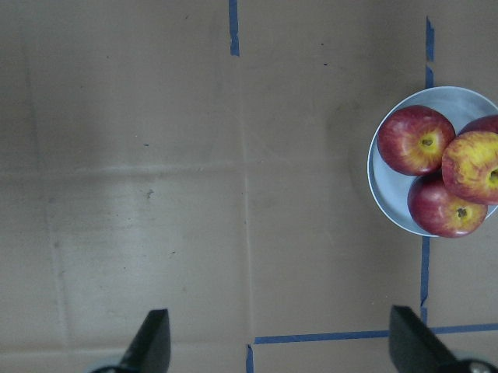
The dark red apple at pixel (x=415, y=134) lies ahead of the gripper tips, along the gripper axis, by 23.1cm.
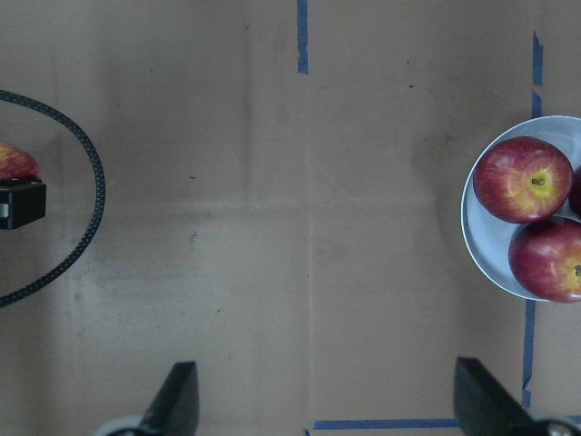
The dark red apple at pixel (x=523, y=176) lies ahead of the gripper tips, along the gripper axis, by 21.2cm.
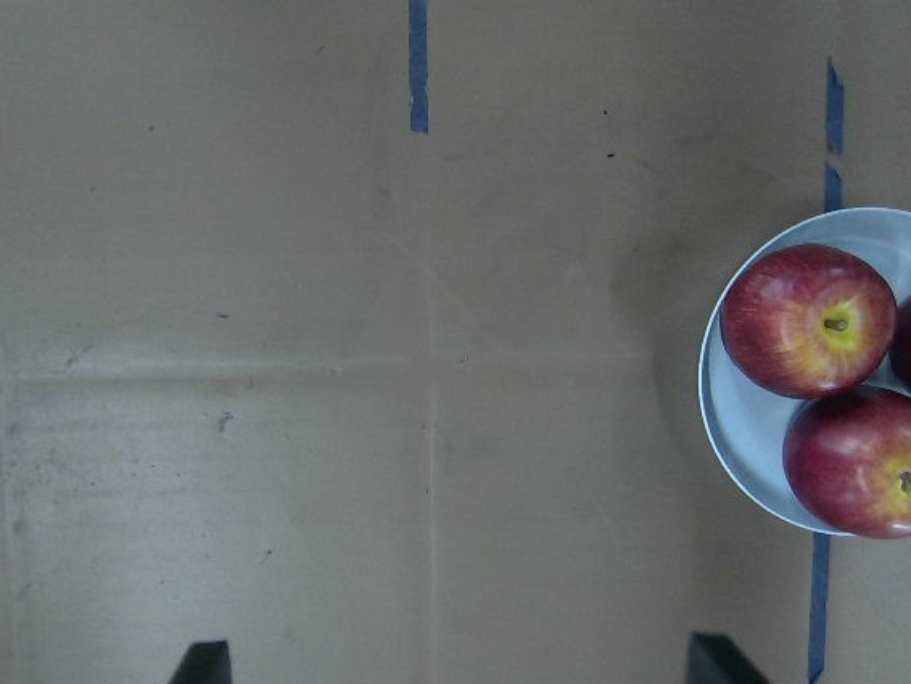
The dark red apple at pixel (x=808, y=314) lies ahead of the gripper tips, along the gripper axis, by 21.2cm.
